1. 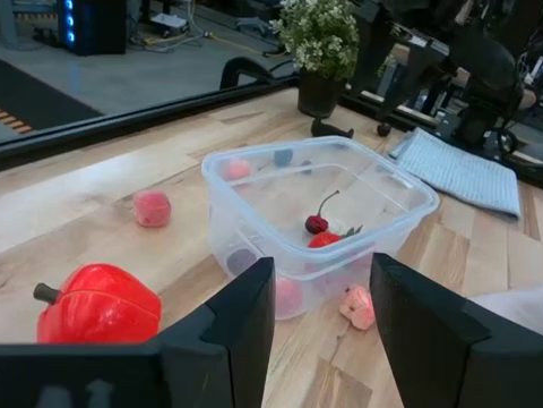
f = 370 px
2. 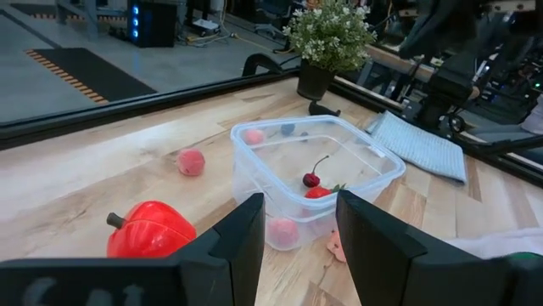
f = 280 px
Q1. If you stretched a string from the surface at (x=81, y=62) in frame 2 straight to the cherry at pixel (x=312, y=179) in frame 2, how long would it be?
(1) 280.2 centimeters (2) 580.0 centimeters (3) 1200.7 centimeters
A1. (1) 280.2 centimeters

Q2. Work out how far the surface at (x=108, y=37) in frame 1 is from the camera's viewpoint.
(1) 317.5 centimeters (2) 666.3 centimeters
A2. (1) 317.5 centimeters

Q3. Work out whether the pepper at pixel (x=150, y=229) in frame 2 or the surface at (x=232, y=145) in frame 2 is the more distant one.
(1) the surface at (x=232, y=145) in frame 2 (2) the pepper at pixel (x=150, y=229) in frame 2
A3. (1) the surface at (x=232, y=145) in frame 2

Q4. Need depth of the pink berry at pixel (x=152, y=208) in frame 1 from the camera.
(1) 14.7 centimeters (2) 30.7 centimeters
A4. (2) 30.7 centimeters

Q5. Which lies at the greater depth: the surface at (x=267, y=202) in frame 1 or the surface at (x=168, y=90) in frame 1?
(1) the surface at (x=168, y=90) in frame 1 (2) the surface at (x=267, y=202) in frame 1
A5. (1) the surface at (x=168, y=90) in frame 1

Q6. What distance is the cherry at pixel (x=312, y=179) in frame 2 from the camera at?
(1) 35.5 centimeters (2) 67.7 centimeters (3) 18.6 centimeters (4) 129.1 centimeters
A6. (1) 35.5 centimeters

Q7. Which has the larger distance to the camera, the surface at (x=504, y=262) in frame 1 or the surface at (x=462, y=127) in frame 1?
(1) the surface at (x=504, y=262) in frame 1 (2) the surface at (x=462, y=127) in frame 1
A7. (2) the surface at (x=462, y=127) in frame 1

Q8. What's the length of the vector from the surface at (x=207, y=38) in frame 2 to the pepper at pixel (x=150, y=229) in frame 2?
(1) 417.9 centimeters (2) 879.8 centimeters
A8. (1) 417.9 centimeters

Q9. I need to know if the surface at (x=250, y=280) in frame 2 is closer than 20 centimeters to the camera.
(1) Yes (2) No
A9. (1) Yes

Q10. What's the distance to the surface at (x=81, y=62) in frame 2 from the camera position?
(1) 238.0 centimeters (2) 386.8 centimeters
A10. (1) 238.0 centimeters

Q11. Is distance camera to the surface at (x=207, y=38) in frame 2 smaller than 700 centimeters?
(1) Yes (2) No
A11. (1) Yes

